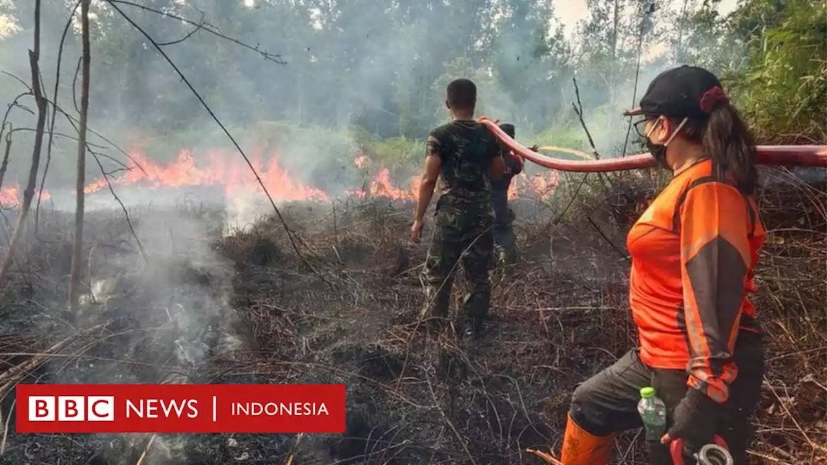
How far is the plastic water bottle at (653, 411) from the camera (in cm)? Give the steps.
Opposite edges: (645, 387), (659, 441)
Actual size ≈ 17.8 cm
Apparent size = √((659 − 645)² + (441 − 387)²) = 56 px
Focal length ≈ 510 px
Depth = focal length × actual size / apparent size = 510 × 17.8 / 56 = 162.1 cm
